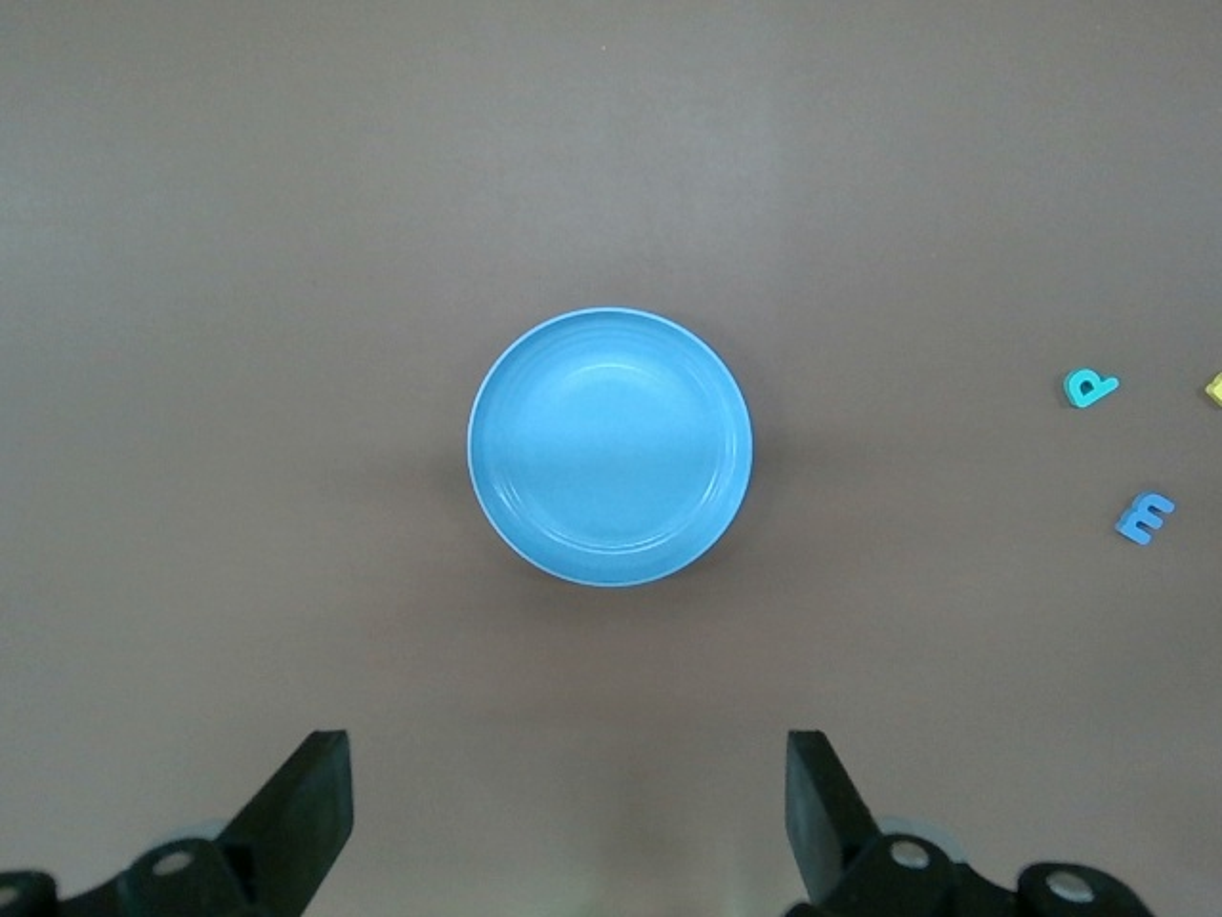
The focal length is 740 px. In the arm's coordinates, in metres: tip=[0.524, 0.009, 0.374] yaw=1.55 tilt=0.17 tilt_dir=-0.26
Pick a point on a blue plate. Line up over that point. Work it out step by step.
Blue plate: at (608, 434)
Where the gripper would land: (623, 420)
Offset right in the image ≈ -0.011 m
Offset up in the image ≈ -0.010 m
Image right, in the arm's axes = (cos(yaw), sin(yaw)) = (cos(1.55), sin(1.55)) = (0.021, 1.000)
Image up, in the arm's axes = (-sin(yaw), cos(yaw)) = (-1.000, 0.021)
Move = offset right × image right + offset up × image up = -0.011 × (0.021, 1.000) + (-0.010) × (-1.000, 0.021) = (0.010, -0.011) m
Goal = tip + move = (0.524, 0.009) + (0.010, -0.011) = (0.534, -0.002) m
Length of the move = √(0.010² + (-0.011)²) = 0.015 m
Lined up already (within 0.02 m)? 0.015 < 0.02, so yes
